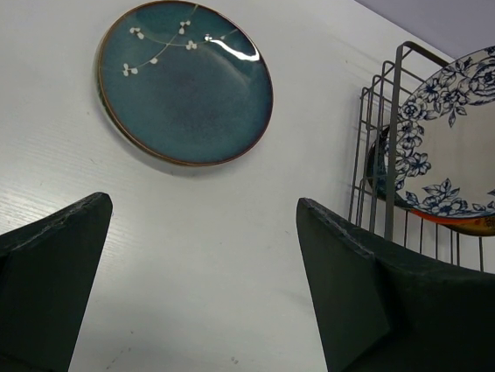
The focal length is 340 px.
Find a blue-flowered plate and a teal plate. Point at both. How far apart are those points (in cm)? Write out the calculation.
Blue-flowered plate: pixel (445, 143), depth: about 39.6 cm
Teal plate: pixel (184, 83), depth: about 42.1 cm
Difference in the image plane: about 31.5 cm
Depth difference = 42.1 - 39.6 = 2.5 cm
Distance = sqrt(difference in the image plane^2 + depth difference^2) = sqrt(31.5^2 + 2.5^2) = 31.6 cm
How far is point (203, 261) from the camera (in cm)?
39.0
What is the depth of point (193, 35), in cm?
43.5
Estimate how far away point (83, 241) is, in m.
0.123
